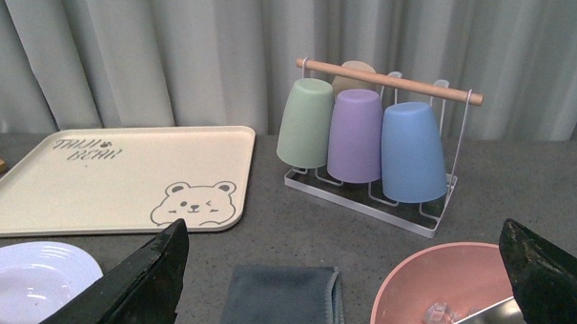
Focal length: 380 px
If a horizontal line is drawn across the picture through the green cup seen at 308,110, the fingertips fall below it.
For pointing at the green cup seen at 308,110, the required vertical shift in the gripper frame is down.
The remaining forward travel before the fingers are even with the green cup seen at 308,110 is 367 mm.
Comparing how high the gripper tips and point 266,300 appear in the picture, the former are higher.
